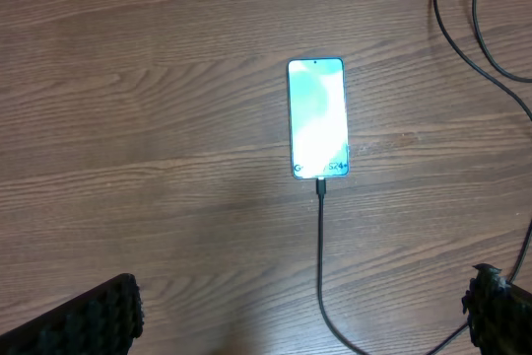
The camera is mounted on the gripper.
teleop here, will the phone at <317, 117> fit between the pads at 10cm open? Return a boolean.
true
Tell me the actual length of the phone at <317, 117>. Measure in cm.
15.8
